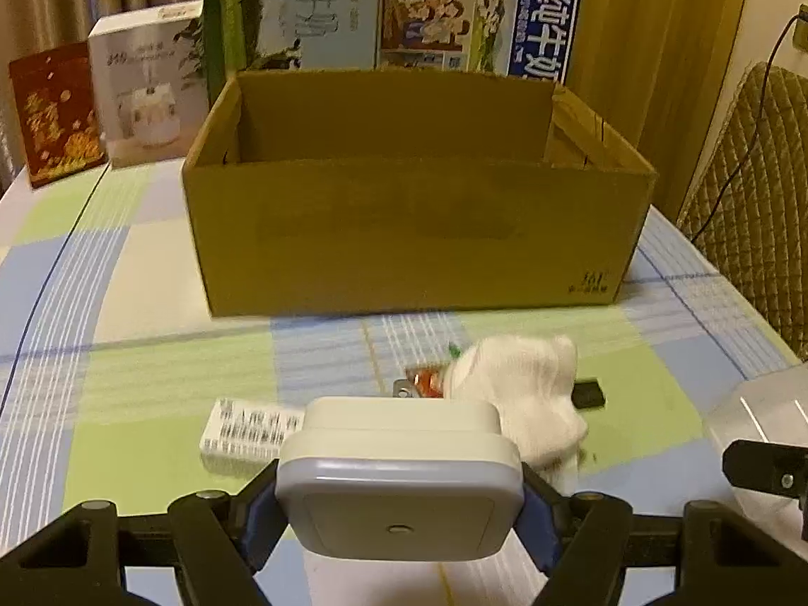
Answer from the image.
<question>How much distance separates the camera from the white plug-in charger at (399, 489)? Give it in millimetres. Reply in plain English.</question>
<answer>From the viewpoint of this photo, the white plug-in charger at (399, 489) is 115 millimetres away.</answer>
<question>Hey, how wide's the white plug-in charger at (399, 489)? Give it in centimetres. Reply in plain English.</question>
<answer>The width of the white plug-in charger at (399, 489) is 5.7 centimetres.</answer>
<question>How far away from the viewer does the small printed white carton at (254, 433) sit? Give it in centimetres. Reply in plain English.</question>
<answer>The small printed white carton at (254, 433) sits 29.0 centimetres from the camera.</answer>
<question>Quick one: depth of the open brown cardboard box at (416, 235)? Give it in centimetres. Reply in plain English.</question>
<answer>The depth of the open brown cardboard box at (416, 235) is 35.6 centimetres.</answer>
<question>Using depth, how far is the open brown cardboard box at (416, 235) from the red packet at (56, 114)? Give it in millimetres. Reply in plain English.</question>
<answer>The segment joining the open brown cardboard box at (416, 235) and the red packet at (56, 114) has a length of 485 millimetres.</answer>
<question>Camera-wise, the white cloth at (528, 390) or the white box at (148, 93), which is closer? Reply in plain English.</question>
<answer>In the comparison between the white cloth at (528, 390) and the white box at (148, 93), the closer to the camera is the white cloth.</answer>
